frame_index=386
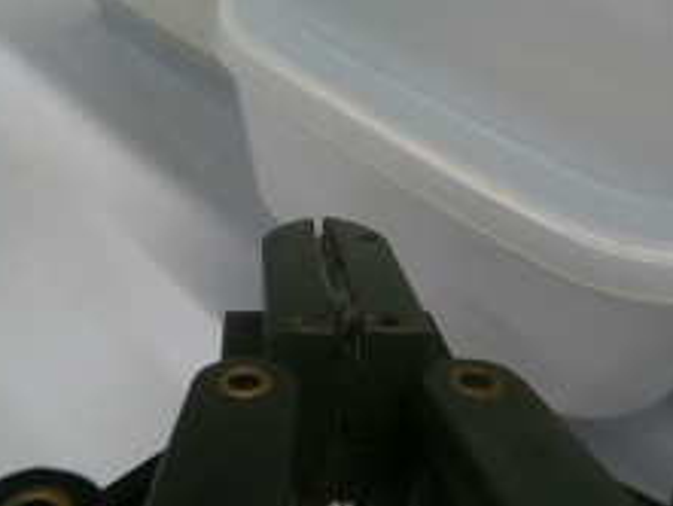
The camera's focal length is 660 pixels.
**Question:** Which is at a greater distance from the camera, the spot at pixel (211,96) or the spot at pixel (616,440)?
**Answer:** the spot at pixel (211,96)

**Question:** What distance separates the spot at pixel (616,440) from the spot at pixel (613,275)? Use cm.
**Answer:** 7.5 centimeters

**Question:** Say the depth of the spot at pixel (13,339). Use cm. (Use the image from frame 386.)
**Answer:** 18.4 centimeters

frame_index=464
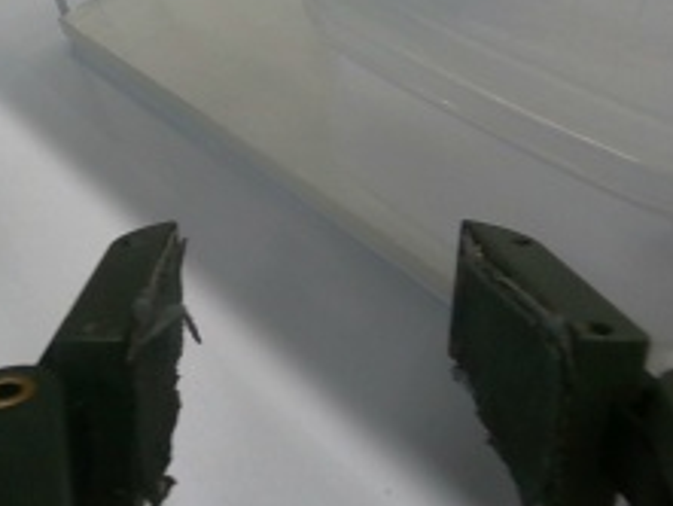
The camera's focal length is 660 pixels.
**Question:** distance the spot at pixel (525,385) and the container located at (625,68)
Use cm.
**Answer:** 19.0 centimeters

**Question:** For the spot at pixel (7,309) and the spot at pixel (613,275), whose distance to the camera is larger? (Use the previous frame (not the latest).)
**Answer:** the spot at pixel (7,309)

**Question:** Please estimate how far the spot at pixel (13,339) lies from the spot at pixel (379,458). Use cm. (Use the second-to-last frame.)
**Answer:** 14.5 centimeters

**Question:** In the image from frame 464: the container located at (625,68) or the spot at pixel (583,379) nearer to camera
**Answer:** the spot at pixel (583,379)

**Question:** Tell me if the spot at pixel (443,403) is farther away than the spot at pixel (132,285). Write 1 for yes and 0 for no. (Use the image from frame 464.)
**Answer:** 1

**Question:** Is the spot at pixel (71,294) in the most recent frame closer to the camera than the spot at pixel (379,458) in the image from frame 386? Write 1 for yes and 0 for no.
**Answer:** 0

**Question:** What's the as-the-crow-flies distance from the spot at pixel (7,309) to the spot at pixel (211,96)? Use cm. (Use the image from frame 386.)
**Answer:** 10.8 centimeters

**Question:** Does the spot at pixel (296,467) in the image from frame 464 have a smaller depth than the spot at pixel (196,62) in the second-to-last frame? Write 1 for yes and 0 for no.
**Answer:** 1

